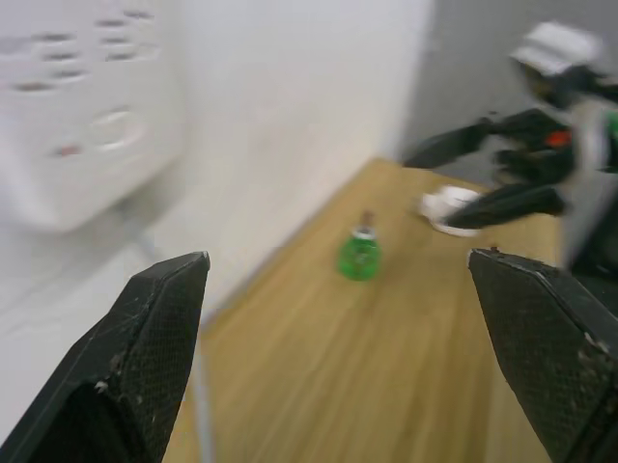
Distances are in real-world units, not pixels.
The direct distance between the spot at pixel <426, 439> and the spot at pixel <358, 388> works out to 6.0 centimetres.
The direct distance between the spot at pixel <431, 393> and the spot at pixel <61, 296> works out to 26.9 centimetres.
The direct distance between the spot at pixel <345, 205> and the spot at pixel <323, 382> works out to 27.0 centimetres.
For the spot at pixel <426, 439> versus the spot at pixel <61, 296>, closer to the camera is the spot at pixel <61, 296>.
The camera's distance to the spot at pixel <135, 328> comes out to 6.5 centimetres.
